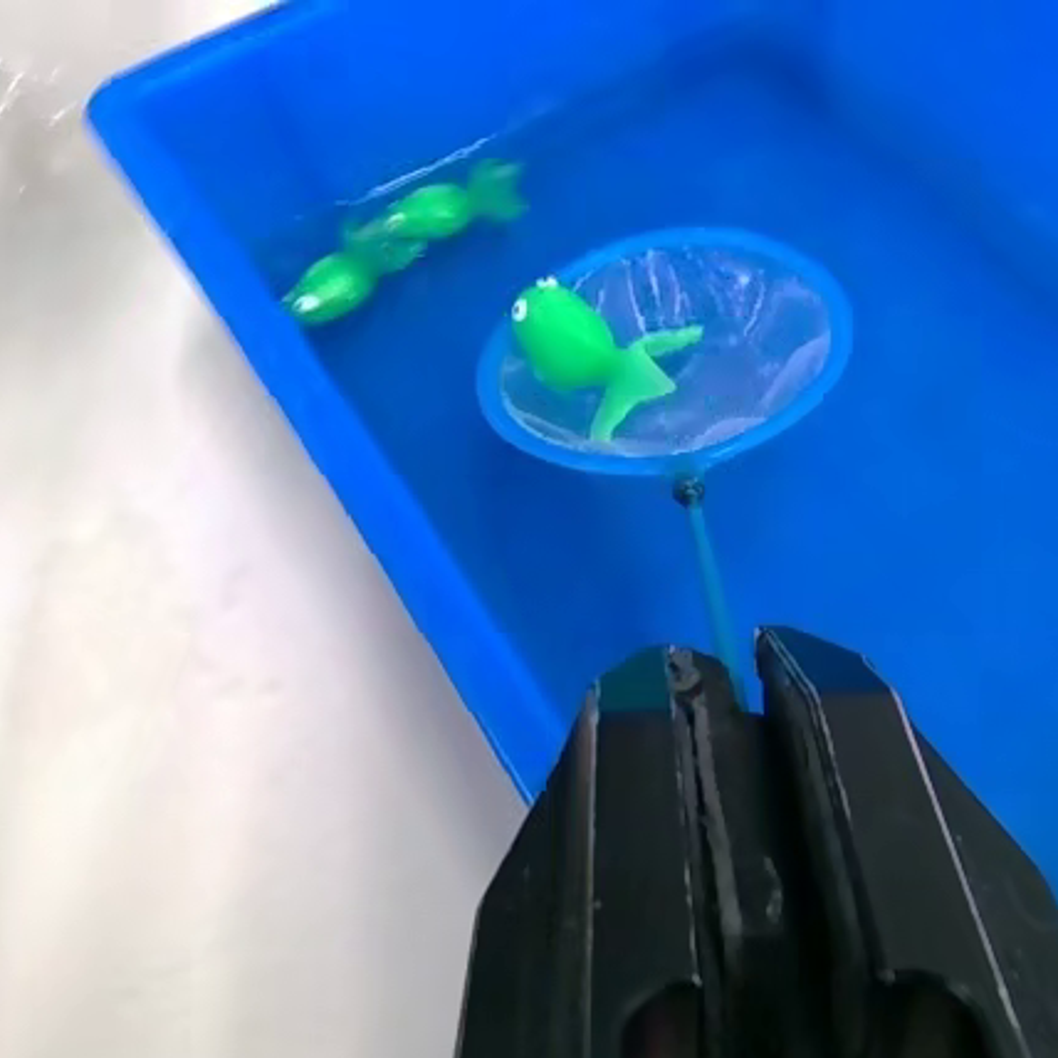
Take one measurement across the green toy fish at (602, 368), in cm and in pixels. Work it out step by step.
Actual size ≈ 3.3 cm
Edges: (517, 340), (670, 391)
Size in pixels = √((670 - 517)² + (391 - 340)²) = 161 px
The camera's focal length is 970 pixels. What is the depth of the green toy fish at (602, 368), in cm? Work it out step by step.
Distance = focal length · actual size / size in pixels = 970 · 3.3 / 161 = 19.9 cm
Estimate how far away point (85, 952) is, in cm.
19.1
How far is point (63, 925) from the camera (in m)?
0.193
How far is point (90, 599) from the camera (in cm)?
23.5
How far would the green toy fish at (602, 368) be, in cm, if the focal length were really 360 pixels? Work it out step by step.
Distance = focal length · actual size / size in pixels = 360 · 3.3 / 161 = 7.4 cm
